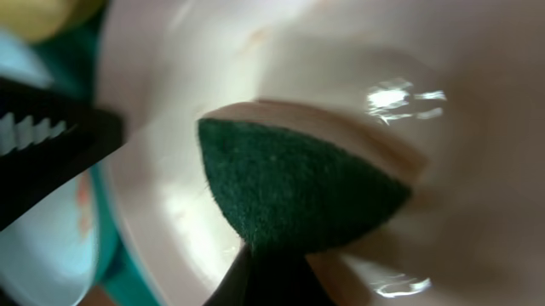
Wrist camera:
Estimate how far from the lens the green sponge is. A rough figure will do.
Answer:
3 inches
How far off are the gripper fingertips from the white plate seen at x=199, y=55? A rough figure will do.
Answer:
3 inches
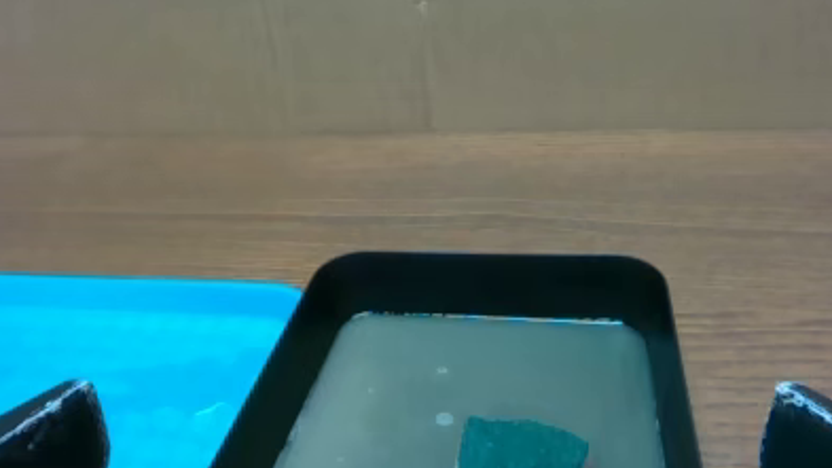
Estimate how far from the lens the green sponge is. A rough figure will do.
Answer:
12 inches
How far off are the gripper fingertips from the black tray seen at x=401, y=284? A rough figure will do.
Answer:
12 inches
